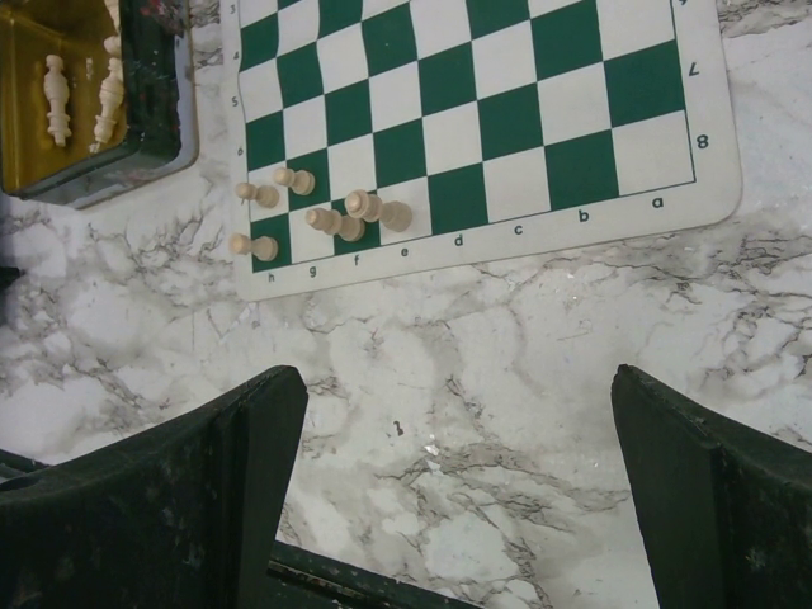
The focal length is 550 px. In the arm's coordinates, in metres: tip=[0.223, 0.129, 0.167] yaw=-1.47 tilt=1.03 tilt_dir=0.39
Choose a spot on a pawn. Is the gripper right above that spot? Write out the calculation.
Pawn: pixel (324, 221)
Going straight down, the gripper lands at: (596, 368)
Error right in the image ≈ -0.148 m
Error up in the image ≈ 0.087 m
Image right, in the arm's axes = (cos(yaw), sin(yaw)) = (cos(-1.47), sin(-1.47)) = (0.101, -0.995)
Image up, in the arm's axes = (-sin(yaw), cos(yaw)) = (0.995, 0.101)
Move = error right × image right + error up × image up = -0.148 × (0.101, -0.995) + 0.087 × (0.995, 0.101) = (0.072, 0.156) m
New position = tip + move = (0.223, 0.129) + (0.072, 0.156) = (0.295, 0.285) m
Distance to move = √(0.072² + 0.156²) = 0.172 m
Lined up (within 0.02 m)? 0.172 ≥ 0.02, so no
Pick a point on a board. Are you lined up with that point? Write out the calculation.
Board: pixel (522, 114)
Going straight down, the gripper lands at: (596, 368)
Error right in the image ≈ -0.035 m
Error up in the image ≈ 0.141 m
Image right, in the arm's axes = (cos(yaw), sin(yaw)) = (cos(-1.47), sin(-1.47)) = (0.101, -0.995)
Image up, in the arm's axes = (-sin(yaw), cos(yaw)) = (0.995, 0.101)
Move = error right × image right + error up × image up = -0.035 × (0.101, -0.995) + 0.141 × (0.995, 0.101) = (0.137, 0.049) m
New position = tip + move = (0.223, 0.129) + (0.137, 0.049) = (0.360, 0.178) m
Distance to move = √(0.137² + 0.049²) = 0.145 m
Lined up (within 0.02 m)? 0.145 ≥ 0.02, so no
